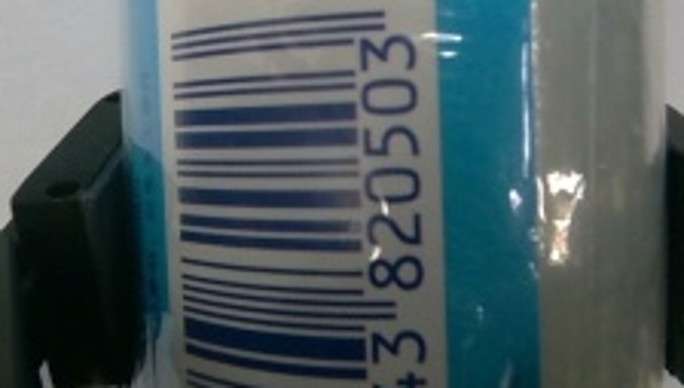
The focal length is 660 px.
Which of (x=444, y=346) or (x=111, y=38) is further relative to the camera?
(x=111, y=38)

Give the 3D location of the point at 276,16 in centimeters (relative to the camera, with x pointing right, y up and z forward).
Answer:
(-0.7, 1.8, 6.5)

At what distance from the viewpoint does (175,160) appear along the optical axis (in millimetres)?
72

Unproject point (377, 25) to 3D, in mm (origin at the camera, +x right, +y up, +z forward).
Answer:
(3, 16, 63)

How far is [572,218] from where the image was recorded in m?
0.067

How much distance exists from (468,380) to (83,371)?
0.049m

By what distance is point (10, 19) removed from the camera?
0.332 ft

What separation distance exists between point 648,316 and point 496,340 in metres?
0.025

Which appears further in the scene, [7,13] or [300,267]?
[7,13]

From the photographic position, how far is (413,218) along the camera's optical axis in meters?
0.064

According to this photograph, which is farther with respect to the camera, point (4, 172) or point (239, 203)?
point (4, 172)

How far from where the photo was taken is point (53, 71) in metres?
0.103

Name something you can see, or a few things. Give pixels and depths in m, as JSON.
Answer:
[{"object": "tube", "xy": [374, 80], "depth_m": 0.063}]

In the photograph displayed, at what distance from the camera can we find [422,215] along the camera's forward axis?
0.210ft

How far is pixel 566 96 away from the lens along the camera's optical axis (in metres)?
0.066

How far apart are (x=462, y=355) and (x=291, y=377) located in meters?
0.017

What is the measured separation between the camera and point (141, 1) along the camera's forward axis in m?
0.075
